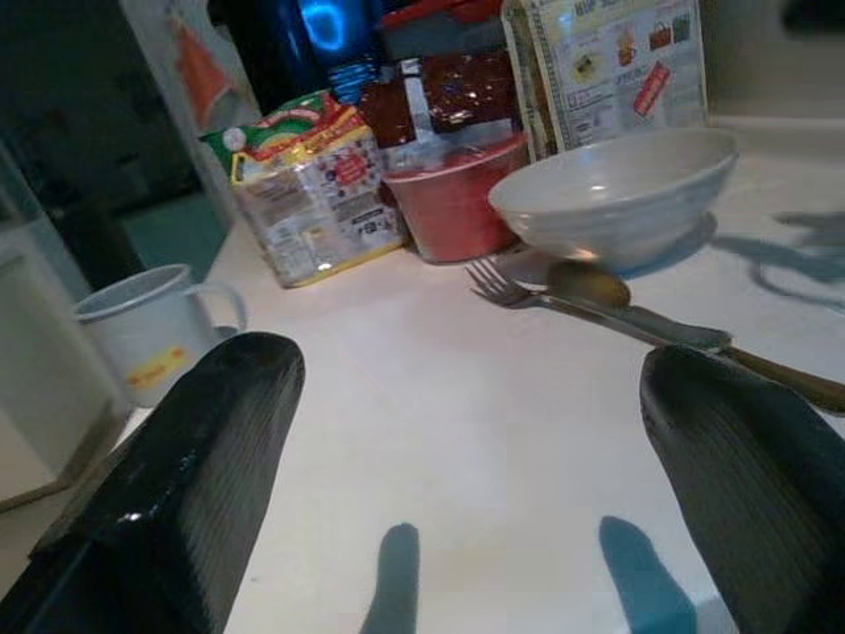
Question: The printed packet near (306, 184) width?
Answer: I'd say 0.133 m.

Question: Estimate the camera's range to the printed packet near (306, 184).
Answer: Roughly 0.493 m from the viewpoint.

